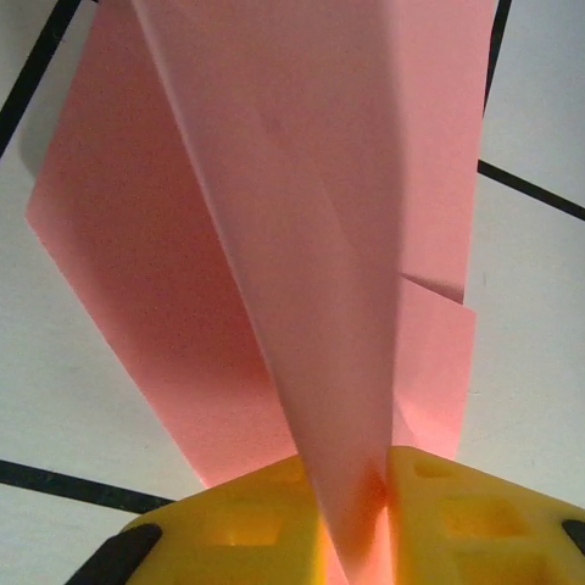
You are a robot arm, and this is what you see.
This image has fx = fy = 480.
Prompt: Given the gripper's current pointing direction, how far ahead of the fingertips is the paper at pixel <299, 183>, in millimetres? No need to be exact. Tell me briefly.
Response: 40 mm ahead.

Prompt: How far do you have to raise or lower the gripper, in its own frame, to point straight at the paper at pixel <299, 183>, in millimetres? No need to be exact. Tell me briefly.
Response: It's 47 mm up in the gripper's frame.

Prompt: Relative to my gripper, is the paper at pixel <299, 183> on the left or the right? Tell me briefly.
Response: Left, no doubt.

